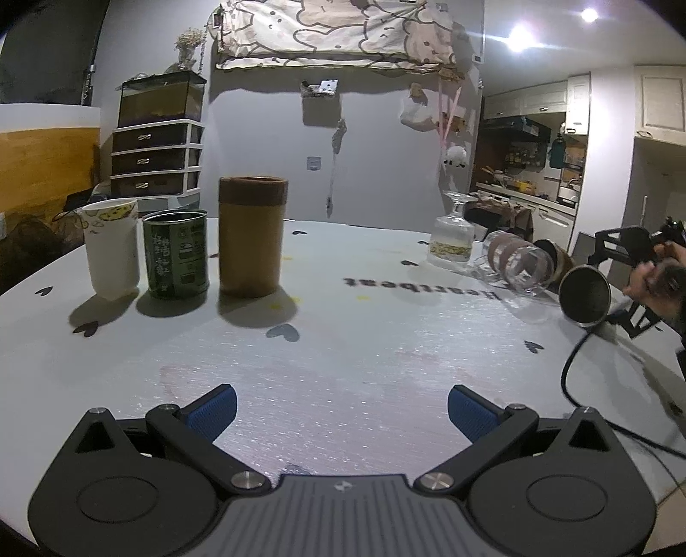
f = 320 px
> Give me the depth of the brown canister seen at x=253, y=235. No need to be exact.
29 centimetres
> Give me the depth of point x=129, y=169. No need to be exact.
88 centimetres
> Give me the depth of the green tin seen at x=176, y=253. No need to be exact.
28 centimetres
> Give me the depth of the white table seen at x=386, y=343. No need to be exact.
27 centimetres
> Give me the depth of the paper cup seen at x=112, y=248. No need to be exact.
25 centimetres
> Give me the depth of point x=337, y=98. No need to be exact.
103 centimetres
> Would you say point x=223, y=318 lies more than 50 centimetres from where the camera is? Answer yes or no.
no
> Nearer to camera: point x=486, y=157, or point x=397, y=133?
point x=397, y=133
